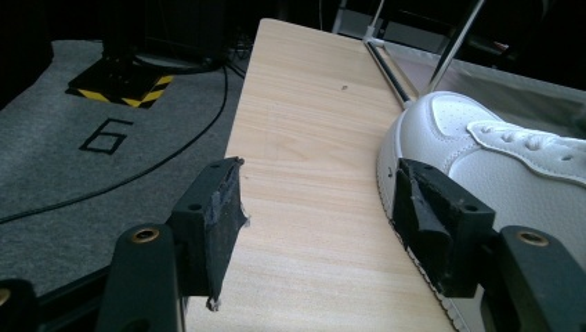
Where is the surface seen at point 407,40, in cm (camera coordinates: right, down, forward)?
(65.0, -71.5, 170.2)

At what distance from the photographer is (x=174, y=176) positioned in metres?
1.027

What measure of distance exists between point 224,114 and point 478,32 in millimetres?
1033

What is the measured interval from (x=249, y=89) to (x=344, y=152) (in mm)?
117

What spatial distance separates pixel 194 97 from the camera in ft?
4.659

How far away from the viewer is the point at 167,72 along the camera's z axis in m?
1.520

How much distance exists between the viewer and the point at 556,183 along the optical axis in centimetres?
12.3

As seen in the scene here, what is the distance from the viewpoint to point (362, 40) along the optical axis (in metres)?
0.511

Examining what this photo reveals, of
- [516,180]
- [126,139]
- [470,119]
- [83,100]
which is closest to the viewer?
[516,180]

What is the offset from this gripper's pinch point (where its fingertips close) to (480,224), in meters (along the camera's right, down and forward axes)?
(0.033, 0.006, -0.045)

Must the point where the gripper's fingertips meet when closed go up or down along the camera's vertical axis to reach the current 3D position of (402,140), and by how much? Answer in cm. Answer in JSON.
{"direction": "up", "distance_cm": 2.6}

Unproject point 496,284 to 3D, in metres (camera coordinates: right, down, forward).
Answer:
(0.044, 0.025, 0.064)

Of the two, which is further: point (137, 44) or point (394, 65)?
point (137, 44)

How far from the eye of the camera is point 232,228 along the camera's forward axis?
9.2 centimetres

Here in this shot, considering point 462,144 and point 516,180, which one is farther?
point 462,144

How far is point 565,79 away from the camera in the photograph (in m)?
1.238

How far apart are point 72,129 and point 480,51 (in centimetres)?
198.1

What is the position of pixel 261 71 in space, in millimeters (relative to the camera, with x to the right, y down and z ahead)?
(-34, -105, 331)

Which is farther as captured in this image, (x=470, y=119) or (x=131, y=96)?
(x=131, y=96)

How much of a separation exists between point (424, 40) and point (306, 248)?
1.903 m

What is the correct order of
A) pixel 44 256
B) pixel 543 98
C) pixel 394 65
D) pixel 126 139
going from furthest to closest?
pixel 126 139, pixel 44 256, pixel 543 98, pixel 394 65

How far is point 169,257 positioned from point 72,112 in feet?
4.570

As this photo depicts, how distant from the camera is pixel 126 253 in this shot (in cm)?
6.1

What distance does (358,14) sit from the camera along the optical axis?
1.799m

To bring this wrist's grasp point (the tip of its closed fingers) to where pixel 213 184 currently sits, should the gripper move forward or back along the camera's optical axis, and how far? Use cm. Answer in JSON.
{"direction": "back", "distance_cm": 3.0}

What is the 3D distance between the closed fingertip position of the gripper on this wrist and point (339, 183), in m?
0.106

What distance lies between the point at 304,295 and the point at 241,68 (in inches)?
69.14
